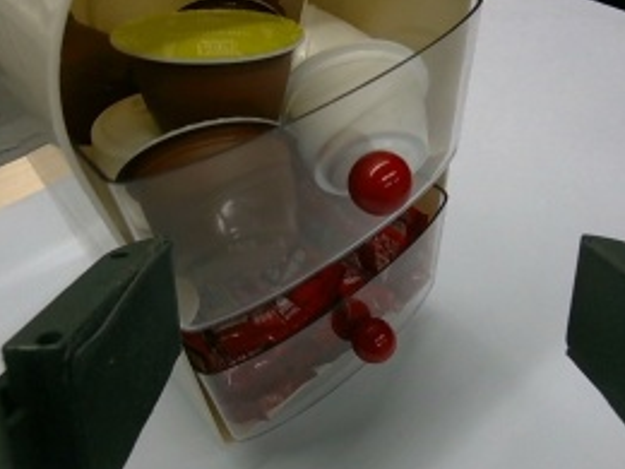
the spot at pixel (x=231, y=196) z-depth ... 131mm.
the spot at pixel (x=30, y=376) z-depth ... 63mm.
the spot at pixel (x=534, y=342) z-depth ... 257mm.
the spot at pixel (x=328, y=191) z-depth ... 147mm.
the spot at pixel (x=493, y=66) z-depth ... 436mm.
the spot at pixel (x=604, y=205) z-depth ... 319mm.
